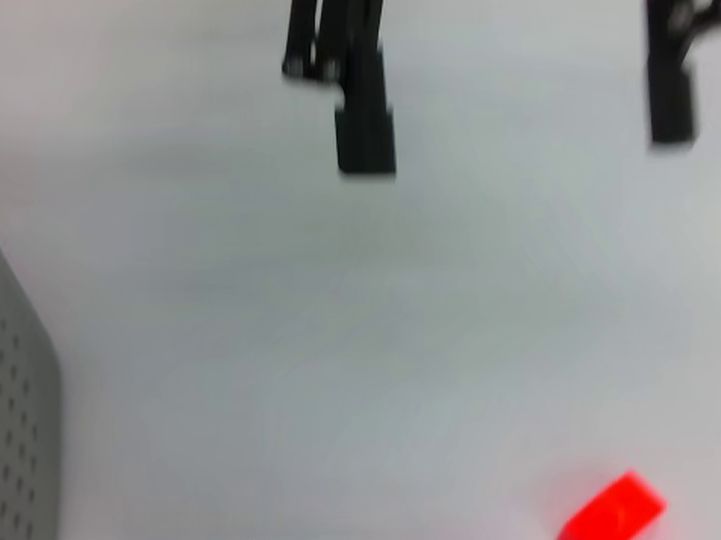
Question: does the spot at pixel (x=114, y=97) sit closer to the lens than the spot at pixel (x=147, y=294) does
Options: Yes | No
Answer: No

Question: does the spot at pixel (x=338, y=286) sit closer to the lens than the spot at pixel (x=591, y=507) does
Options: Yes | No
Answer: No

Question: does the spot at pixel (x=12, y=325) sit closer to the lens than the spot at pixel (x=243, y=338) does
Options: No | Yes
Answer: Yes

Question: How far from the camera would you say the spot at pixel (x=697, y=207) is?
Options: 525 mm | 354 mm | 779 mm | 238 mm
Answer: 354 mm

